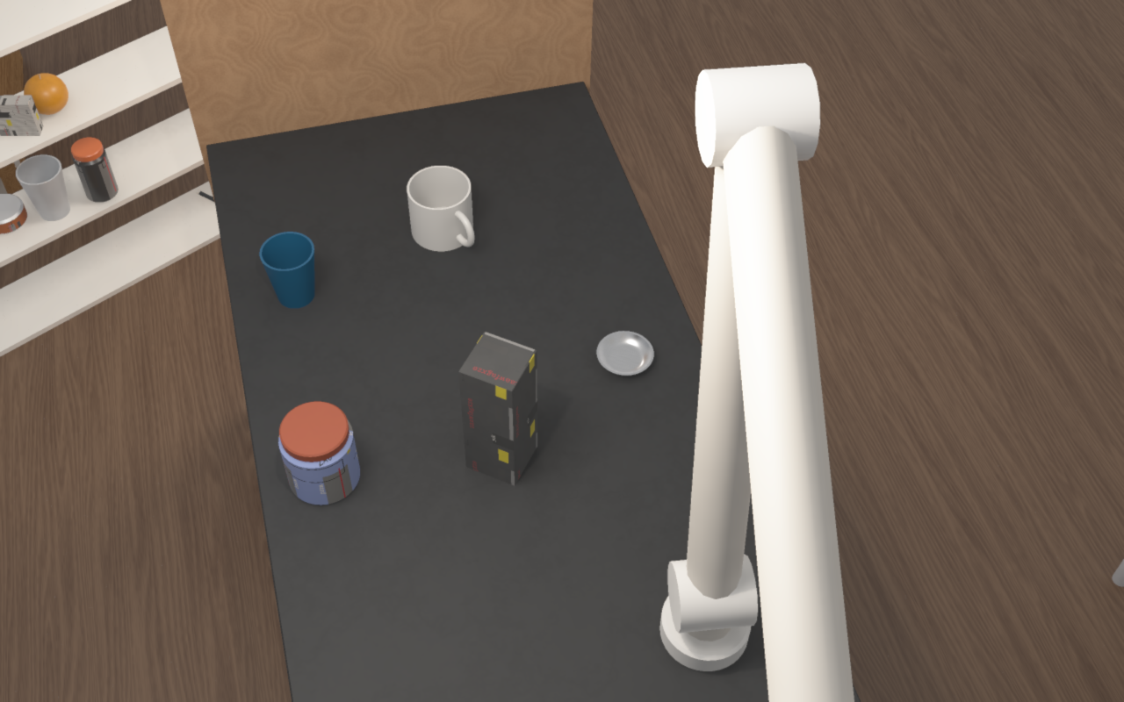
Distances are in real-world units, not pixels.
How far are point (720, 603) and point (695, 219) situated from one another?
1.59m

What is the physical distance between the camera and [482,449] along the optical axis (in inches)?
63.02

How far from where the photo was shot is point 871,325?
2.69 meters

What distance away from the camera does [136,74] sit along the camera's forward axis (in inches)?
98.48

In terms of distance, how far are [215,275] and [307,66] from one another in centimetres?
90.7

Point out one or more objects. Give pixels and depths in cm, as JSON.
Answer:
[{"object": "bowl", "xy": [625, 353], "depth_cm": 176.5}, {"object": "cup", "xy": [290, 268], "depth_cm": 182.4}]

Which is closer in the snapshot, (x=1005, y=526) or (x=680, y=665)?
(x=680, y=665)

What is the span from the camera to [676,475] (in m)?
1.65

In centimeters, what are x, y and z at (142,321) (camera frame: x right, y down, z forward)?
(-86.4, -6.1, 267.5)

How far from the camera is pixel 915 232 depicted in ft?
9.40

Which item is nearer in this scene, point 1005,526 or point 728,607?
point 728,607

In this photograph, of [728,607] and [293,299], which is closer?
[728,607]

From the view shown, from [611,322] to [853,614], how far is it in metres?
0.81

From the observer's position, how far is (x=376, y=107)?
2061 millimetres

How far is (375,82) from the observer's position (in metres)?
2.02

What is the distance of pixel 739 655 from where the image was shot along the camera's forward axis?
1.48 m

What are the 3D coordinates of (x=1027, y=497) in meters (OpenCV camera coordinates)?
(0.870, 0.275, 2.427)

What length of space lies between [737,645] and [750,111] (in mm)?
680
